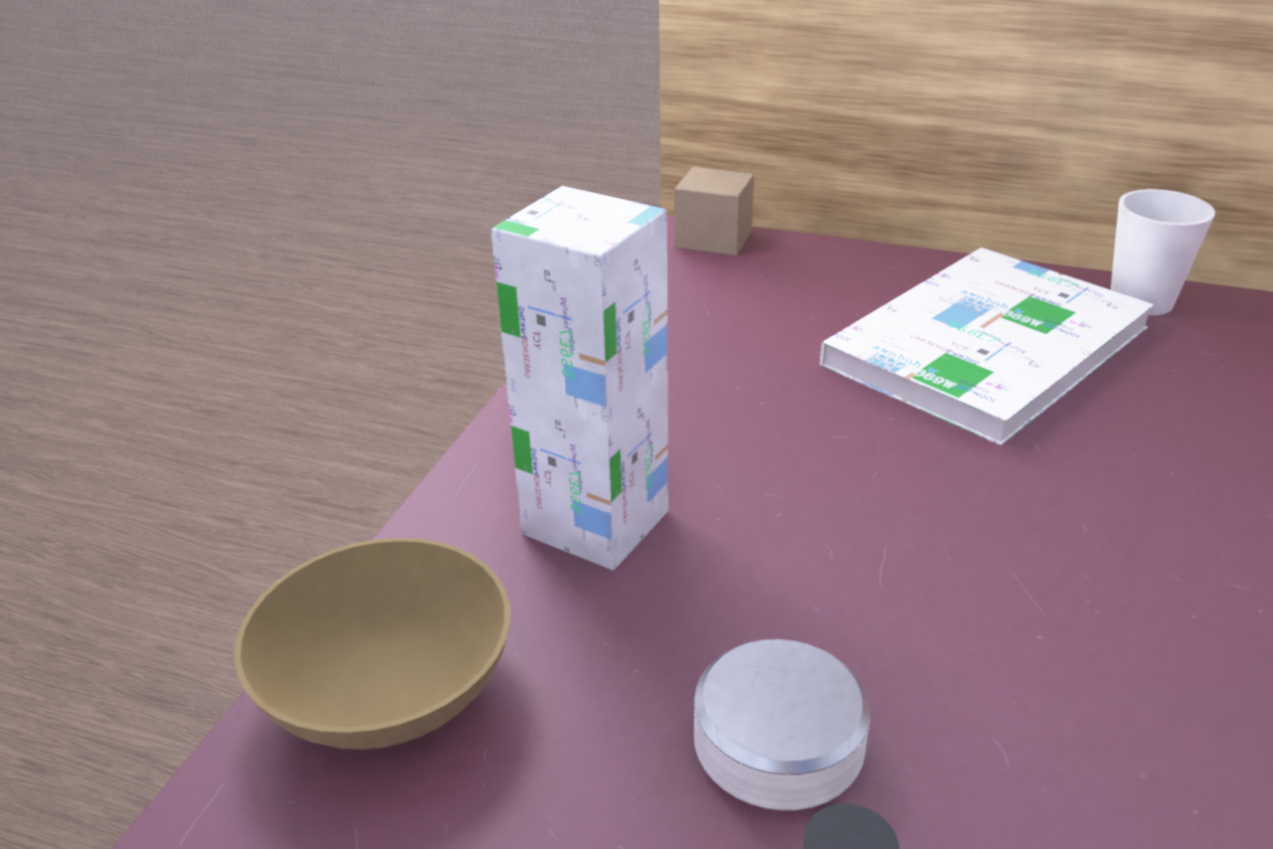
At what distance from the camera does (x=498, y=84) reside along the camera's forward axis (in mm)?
3735

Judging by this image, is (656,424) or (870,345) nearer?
(656,424)

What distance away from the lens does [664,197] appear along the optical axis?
117.8 cm

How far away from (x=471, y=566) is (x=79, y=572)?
1.371m

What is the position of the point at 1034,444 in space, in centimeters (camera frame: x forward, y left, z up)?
(76.8, -27.6, -1.4)

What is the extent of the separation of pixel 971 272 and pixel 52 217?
268.2 centimetres

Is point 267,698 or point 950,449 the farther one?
point 950,449

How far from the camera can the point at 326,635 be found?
0.612m

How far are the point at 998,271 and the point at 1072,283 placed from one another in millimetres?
60

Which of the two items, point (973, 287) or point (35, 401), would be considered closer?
point (973, 287)

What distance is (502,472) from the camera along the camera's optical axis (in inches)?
29.65

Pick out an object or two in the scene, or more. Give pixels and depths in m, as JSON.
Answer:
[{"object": "book", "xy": [987, 342], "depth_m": 0.843}, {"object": "can", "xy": [781, 724], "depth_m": 0.525}]

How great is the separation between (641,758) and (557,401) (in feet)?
0.647

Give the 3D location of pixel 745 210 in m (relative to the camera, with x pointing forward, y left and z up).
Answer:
(1.025, -0.101, 0.198)

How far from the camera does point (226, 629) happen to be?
1618 millimetres

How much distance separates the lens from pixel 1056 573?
2.164 feet

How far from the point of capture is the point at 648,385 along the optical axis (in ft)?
2.095

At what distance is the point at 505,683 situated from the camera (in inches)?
23.46
